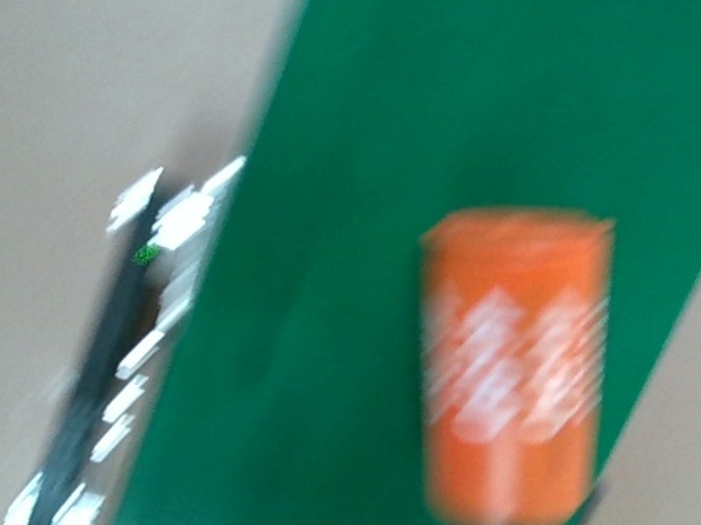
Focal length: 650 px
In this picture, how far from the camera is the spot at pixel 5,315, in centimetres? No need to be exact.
25
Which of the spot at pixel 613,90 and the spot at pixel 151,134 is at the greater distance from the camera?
spot at pixel 151,134
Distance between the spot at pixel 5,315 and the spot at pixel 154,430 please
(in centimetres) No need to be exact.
10
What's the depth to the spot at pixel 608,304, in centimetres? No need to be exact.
20
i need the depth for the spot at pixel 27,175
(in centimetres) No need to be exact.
24
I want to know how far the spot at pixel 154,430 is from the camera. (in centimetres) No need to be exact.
19
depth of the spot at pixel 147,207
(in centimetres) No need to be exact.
21
